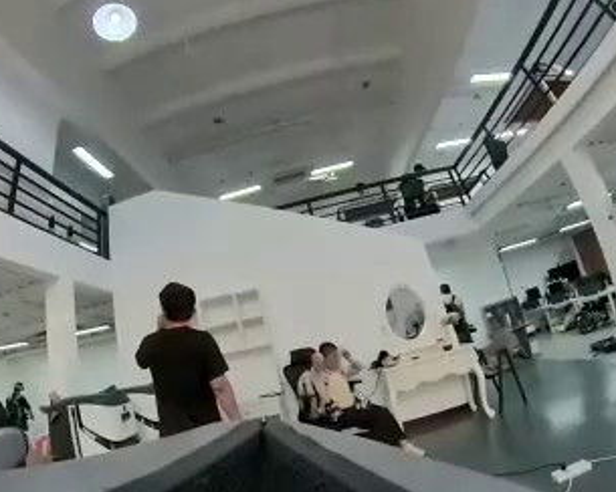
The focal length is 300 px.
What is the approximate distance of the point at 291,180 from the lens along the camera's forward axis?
7471 mm

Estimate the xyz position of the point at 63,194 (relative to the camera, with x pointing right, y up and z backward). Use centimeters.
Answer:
(-332.9, 79.1, -344.8)

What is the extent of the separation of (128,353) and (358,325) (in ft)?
9.084

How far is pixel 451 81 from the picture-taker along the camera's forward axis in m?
4.683

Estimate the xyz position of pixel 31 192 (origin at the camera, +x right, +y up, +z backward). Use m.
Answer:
(-3.294, 0.735, -2.831)

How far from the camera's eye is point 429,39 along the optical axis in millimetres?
4430

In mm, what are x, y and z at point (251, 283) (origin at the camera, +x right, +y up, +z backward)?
(-647, -427, -3465)

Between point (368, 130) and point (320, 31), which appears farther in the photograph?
point (368, 130)

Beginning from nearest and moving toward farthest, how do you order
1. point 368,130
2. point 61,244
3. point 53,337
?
1. point 53,337
2. point 61,244
3. point 368,130

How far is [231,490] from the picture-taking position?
74 mm

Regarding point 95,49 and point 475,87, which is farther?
point 475,87

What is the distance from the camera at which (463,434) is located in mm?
2374

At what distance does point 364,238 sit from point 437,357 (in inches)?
61.26

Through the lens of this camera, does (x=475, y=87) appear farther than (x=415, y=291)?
Yes

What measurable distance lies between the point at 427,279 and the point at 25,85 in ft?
19.556

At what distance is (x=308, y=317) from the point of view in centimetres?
332.6

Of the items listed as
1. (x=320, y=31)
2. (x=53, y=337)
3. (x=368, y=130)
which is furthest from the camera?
(x=368, y=130)

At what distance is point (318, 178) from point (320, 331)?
485.1cm

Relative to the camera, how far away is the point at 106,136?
176.16 inches

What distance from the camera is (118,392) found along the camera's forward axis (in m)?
2.210

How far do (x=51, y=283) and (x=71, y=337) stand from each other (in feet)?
2.467

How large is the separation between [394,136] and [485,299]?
3829 mm

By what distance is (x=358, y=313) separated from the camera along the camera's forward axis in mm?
3343
